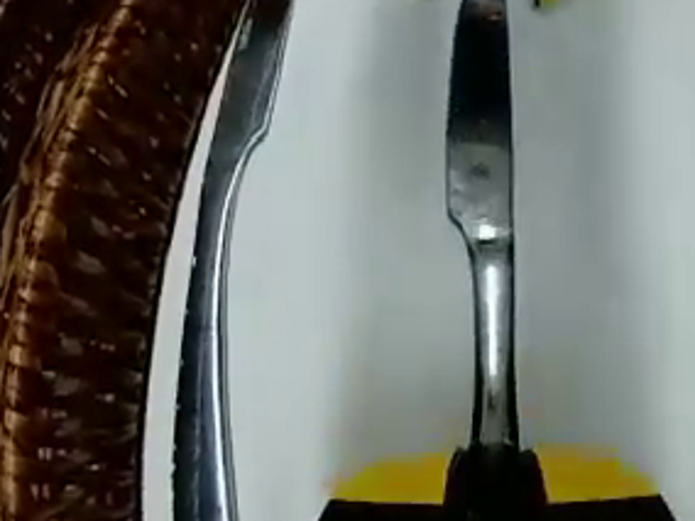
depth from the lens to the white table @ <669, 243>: 120 mm
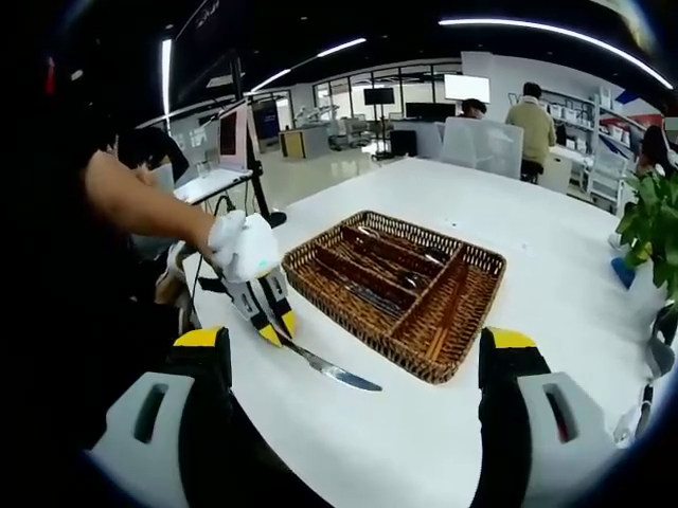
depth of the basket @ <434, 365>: 208 mm
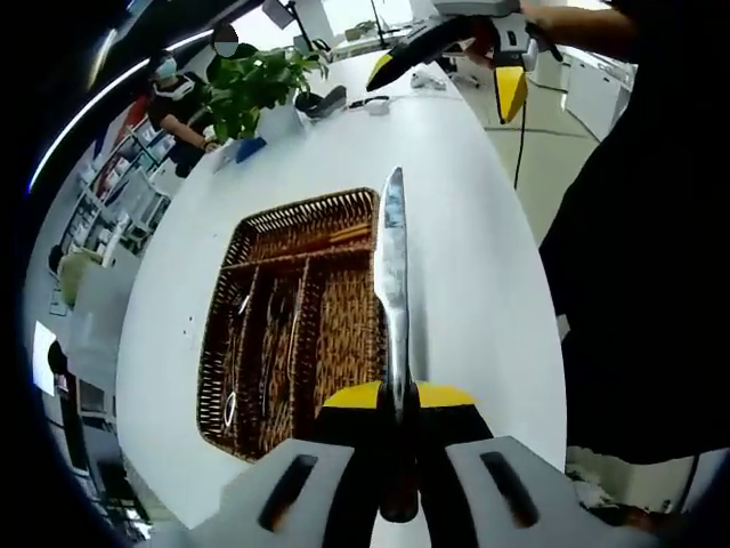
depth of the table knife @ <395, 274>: 134 mm
